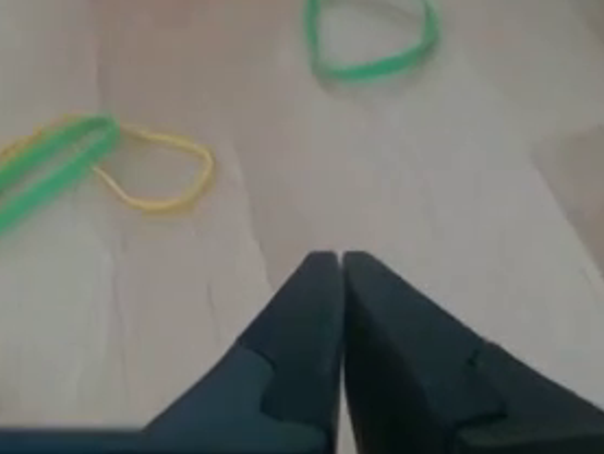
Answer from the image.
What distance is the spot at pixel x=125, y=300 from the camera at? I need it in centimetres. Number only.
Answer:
21.9
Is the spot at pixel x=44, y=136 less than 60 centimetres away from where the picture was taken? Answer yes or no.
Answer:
yes
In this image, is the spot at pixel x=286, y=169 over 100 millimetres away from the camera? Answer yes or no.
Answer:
yes
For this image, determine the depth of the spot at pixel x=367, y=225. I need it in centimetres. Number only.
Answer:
22.6
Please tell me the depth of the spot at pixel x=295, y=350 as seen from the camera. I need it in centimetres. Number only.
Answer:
7.3
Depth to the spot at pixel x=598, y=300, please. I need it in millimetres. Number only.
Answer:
204
